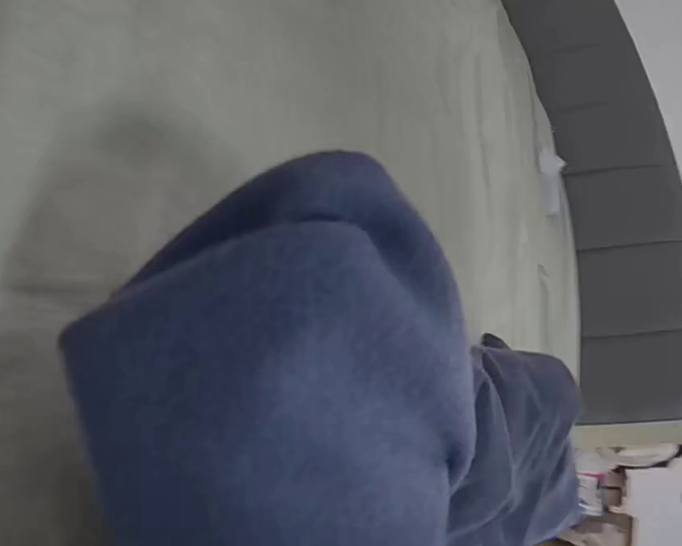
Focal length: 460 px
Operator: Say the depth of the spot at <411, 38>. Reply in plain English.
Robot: That's 27.3 centimetres.
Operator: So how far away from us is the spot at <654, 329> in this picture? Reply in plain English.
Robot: Maybe 71.6 centimetres.
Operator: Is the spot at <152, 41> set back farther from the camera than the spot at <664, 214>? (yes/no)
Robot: No
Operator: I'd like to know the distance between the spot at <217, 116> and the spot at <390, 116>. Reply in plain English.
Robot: ~12.5 centimetres
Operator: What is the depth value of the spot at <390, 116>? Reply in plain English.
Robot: Approximately 22.4 centimetres.
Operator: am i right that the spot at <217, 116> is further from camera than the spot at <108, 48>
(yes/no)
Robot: Yes
